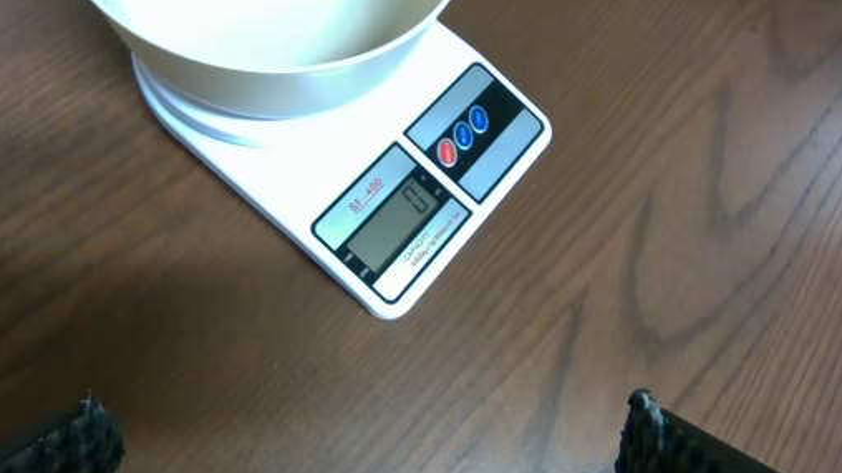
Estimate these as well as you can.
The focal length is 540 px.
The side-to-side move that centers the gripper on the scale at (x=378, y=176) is 0.1 inches to the right.
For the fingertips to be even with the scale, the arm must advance 7.5 inches.
